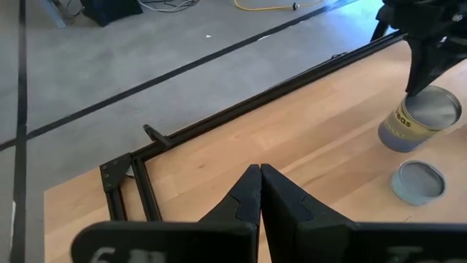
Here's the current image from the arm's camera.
Question: Tell me the gap between the fingertips and the smaller grey-topped can at column 417, row 180. Answer in cm. Format: JSON
Answer: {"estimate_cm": 39.0}

